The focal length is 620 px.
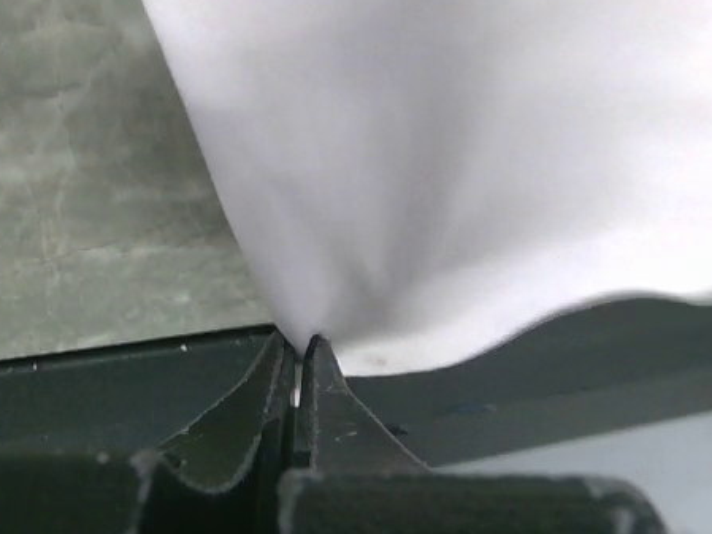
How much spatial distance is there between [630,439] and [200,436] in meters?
0.285

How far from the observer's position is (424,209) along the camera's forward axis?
0.152m

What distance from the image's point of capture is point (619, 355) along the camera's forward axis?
240 millimetres

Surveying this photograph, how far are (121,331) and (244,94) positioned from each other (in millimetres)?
83

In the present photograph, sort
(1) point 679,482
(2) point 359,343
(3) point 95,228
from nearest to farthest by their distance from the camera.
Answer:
(3) point 95,228 → (2) point 359,343 → (1) point 679,482

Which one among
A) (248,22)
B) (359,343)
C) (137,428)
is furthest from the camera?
(137,428)

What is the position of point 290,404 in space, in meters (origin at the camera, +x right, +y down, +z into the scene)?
(-0.011, 0.022, 0.100)

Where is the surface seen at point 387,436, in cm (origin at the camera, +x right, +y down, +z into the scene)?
(0.4, 2.4, 8.8)

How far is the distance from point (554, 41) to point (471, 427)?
16.8 centimetres

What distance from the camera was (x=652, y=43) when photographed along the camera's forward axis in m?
0.134

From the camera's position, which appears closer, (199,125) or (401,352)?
(199,125)

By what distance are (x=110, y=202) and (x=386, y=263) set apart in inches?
2.66

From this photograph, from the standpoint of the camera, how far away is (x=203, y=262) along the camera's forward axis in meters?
0.156

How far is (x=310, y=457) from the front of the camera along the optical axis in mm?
77

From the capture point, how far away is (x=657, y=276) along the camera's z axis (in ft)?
0.654

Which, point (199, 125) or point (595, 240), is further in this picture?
point (595, 240)

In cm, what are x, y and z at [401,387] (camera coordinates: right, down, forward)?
(1.6, 4.2, 21.8)

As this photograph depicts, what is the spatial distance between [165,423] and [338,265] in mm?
92

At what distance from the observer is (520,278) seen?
17.5cm

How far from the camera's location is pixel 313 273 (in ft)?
0.502

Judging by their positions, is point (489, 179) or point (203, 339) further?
point (203, 339)

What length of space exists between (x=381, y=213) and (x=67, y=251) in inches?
2.93

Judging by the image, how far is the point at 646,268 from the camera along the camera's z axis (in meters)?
0.195
